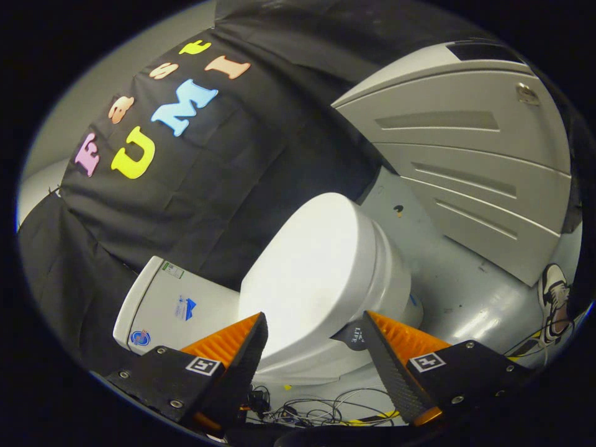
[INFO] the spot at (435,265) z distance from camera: 49.3 cm.
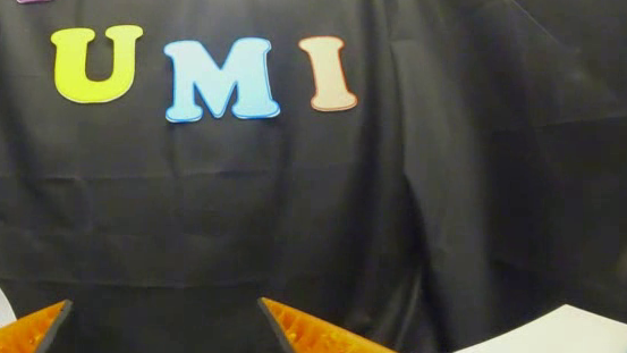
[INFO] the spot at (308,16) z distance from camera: 126.4 cm.
